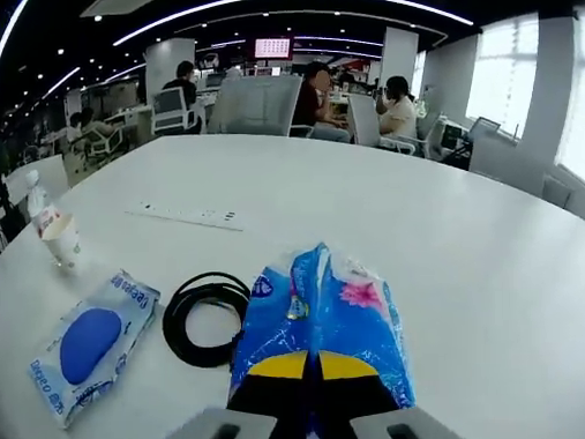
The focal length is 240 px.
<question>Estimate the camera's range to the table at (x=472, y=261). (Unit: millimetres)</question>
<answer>Its depth is about 336mm.</answer>
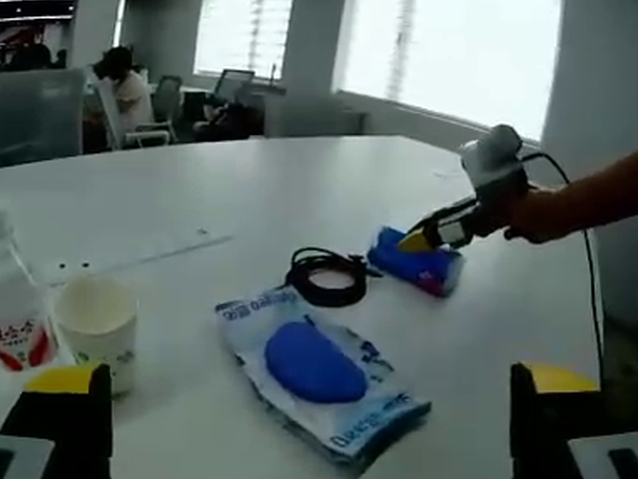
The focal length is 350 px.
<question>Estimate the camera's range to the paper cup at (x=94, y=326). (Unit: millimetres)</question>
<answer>Its depth is about 231mm.</answer>
